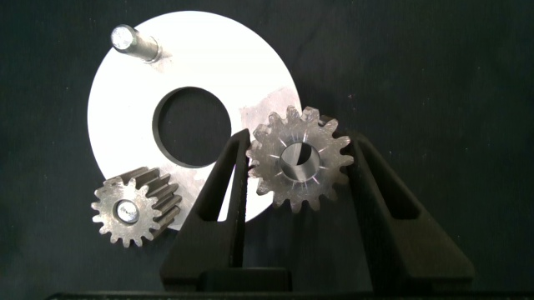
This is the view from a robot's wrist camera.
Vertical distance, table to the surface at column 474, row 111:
0.0cm
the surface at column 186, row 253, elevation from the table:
10.9cm
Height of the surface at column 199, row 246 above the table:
10.8cm
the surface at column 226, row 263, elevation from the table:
11.1cm
